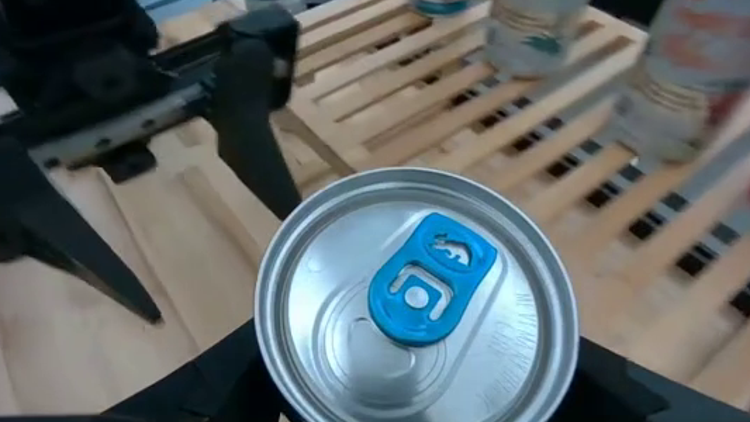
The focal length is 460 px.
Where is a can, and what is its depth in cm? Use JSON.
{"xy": [417, 312], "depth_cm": 7.5}
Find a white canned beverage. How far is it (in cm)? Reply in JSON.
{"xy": [722, 30], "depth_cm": 19.7}
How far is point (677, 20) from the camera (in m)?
0.210
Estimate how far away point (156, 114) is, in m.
0.198
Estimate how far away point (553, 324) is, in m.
0.076
